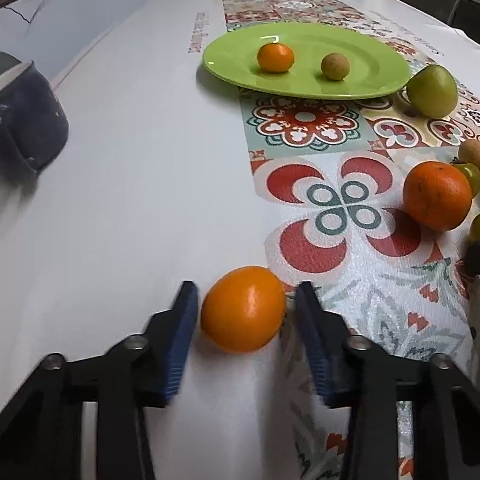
> What's the small orange's width?
3.6 cm
> How far is the small orange near (244, 315) from the dark blue mug near (15, 122)?
21.9 cm
